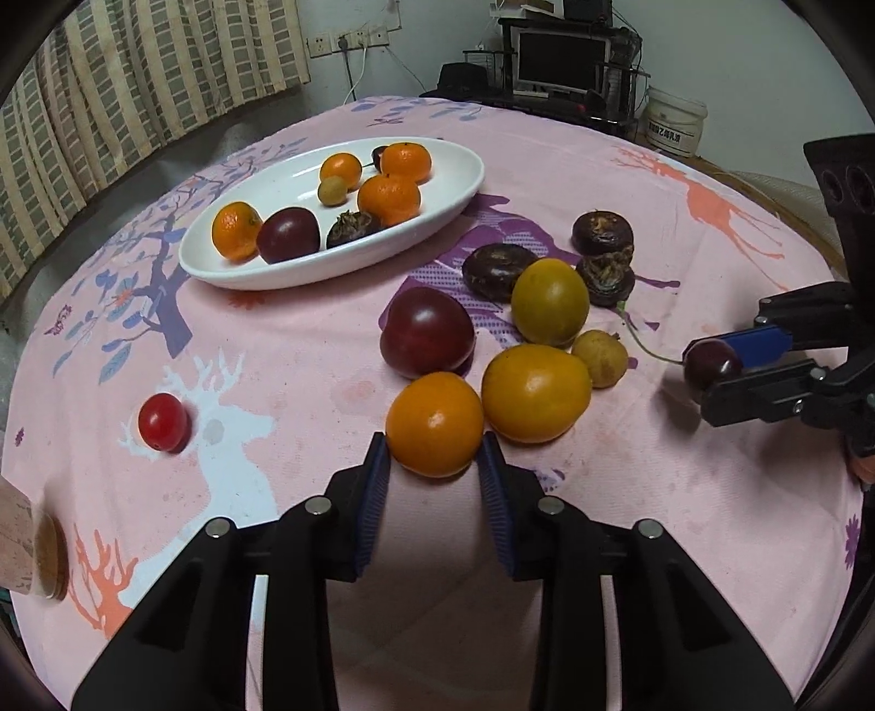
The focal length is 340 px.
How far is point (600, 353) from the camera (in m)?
0.126
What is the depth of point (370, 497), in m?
0.088
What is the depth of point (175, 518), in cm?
11.1
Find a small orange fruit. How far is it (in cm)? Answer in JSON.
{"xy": [435, 424], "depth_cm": 10.3}
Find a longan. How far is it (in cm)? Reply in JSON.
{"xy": [599, 359], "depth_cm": 12.6}
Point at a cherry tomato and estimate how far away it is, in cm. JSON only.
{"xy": [162, 421], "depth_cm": 12.5}
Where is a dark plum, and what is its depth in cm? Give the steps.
Location: (427, 334)
Edge pixels: (380, 339), (472, 322)
Span in pixels = √((472 - 380)² + (339 - 322)²) = 94 px
Real span ≈ 3.8 cm
Depth = focal length × real span / span in pixels = 340 × 3.8 / 94 = 13.7 cm
